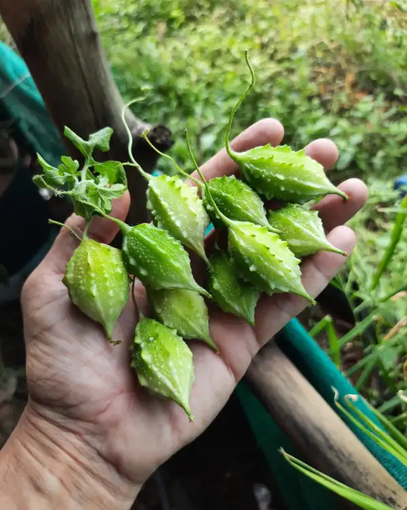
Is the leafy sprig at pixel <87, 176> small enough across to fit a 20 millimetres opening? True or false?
false
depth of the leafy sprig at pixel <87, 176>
323 millimetres.
